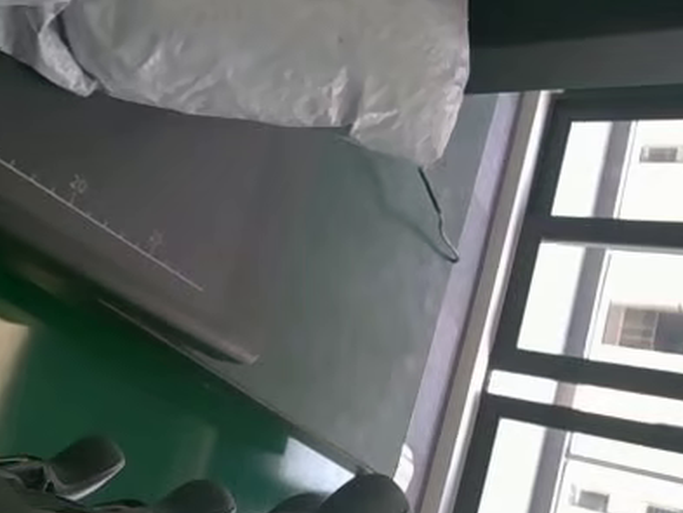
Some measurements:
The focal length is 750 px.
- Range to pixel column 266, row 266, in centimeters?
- 38.7 cm
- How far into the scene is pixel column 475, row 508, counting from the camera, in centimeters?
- 269.3 cm
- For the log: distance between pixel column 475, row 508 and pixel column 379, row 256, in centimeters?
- 234.0 cm
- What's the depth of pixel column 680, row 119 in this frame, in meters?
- 3.155 m
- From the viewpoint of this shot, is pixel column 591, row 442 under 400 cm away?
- Yes
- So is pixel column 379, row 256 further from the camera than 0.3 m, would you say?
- Yes
